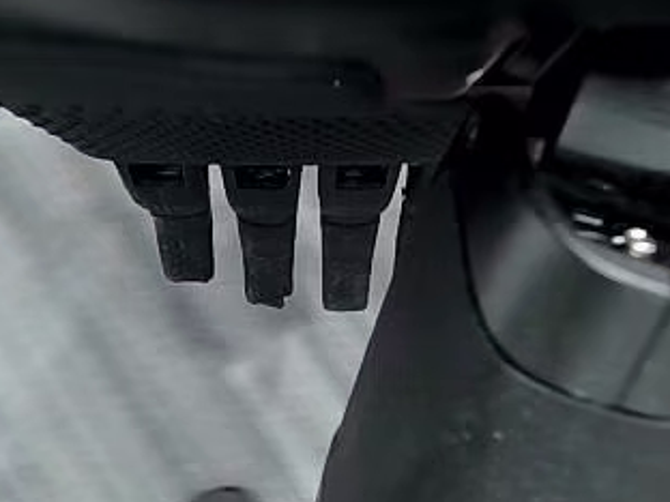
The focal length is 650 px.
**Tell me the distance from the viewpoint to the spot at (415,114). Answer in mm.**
86 mm

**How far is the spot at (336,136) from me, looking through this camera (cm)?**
9.5 cm

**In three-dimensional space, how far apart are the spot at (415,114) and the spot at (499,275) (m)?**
0.037 m

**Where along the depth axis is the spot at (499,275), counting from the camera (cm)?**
5.6 cm

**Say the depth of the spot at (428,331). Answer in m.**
0.062 m

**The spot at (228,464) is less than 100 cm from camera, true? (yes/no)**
yes

